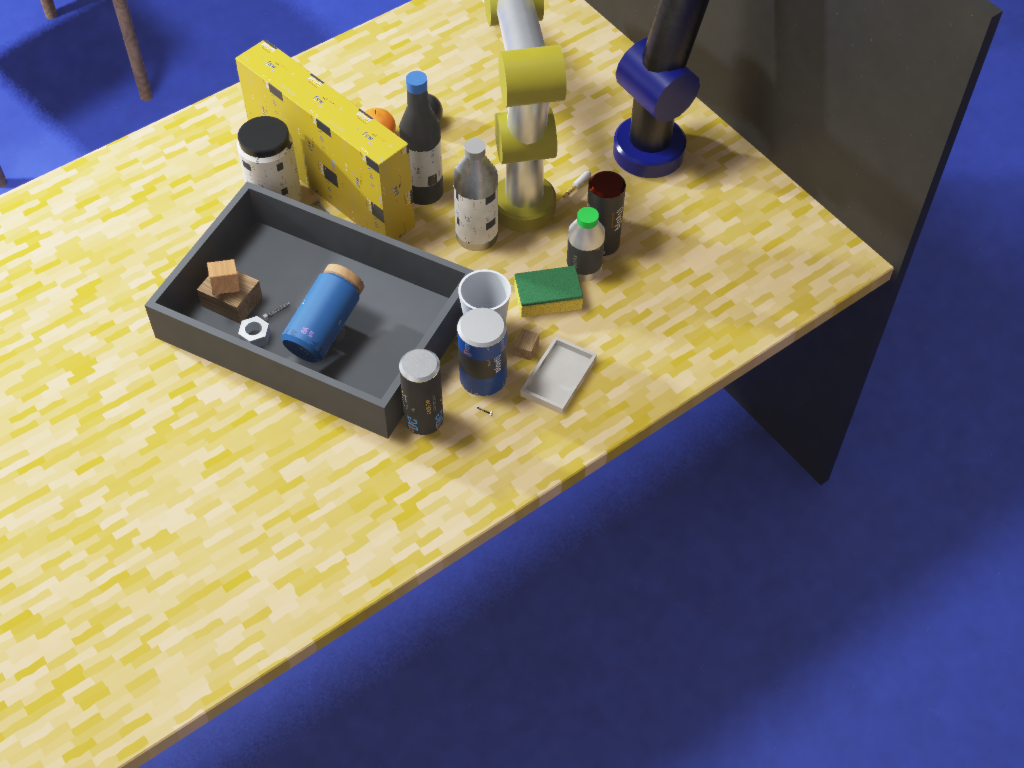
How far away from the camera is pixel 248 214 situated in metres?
2.08

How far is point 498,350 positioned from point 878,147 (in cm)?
61.5

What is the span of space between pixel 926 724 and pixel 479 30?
4.521 feet

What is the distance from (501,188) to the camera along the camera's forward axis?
2.11 metres

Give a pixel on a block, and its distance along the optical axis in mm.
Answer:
(526,344), 1956 mm

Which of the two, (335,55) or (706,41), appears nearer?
(706,41)

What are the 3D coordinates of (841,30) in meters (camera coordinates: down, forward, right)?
(-0.482, 1.903, 0.449)

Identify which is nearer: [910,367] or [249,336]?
[249,336]

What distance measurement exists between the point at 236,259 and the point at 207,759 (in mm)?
824

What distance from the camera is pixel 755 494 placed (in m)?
2.56

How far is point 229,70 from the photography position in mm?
3191

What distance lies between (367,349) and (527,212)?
325 mm

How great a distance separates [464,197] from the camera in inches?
78.39

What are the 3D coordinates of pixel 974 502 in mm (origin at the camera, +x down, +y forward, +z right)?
(217, 2550, 845)

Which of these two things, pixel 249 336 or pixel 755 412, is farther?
pixel 755 412

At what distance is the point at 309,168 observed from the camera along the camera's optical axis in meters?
2.11

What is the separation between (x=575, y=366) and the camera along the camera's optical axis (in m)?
1.96

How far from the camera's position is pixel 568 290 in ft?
6.56
